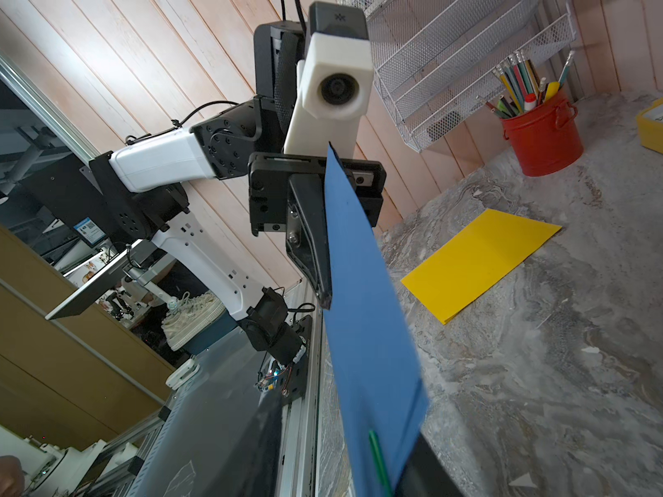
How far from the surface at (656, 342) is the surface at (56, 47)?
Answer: 44.1 inches
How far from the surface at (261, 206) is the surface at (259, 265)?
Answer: 26.1 inches
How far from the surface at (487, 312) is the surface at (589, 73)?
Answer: 21.6 inches
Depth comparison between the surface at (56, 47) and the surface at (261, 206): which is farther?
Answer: the surface at (56, 47)
